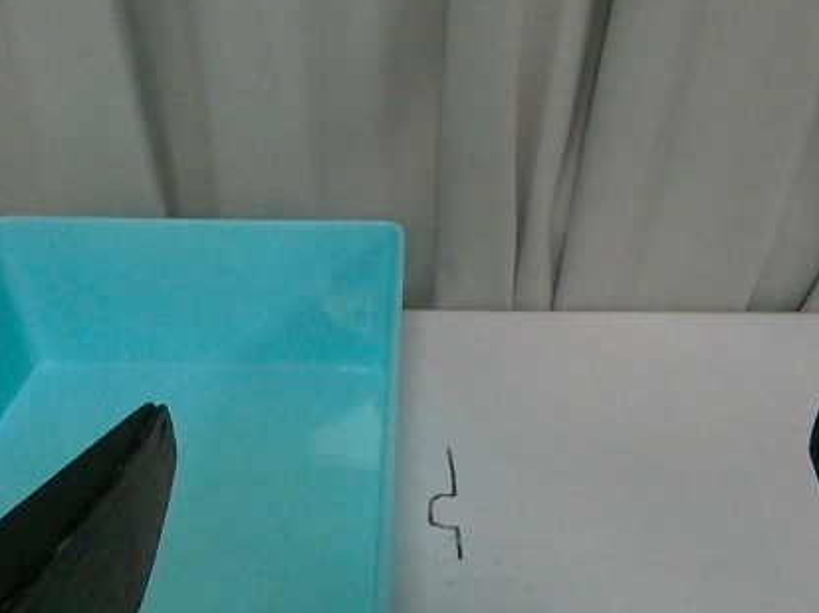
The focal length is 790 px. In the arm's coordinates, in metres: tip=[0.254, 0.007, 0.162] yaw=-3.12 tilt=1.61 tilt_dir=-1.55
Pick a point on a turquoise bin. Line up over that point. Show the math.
Turquoise bin: at (56, 326)
Spot straight below the gripper: below the picture
Error right in the picture ~ -0.220 m
Error up in the picture ~ 0.327 m
Picture right, in the arm's axes = (cos(yaw), sin(yaw)) = (cos(-3.12), sin(-3.12)) = (-1.000, -0.022)
Picture up, in the arm's axes = (-sin(yaw), cos(yaw)) = (0.022, -1.000)
Move = error right * picture right + error up * picture up = -0.220 * (-1.000, -0.022) + 0.327 * (0.022, -1.000) = (0.227, -0.322) m
Goal = tip + move = (0.254, 0.007) + (0.227, -0.322) = (0.481, -0.315) m
Distance to move = sqrt(0.227**2 + (-0.322)**2) = 0.394 m
Lined up already (within 0.02 m)? 0.394 >= 0.02, so no
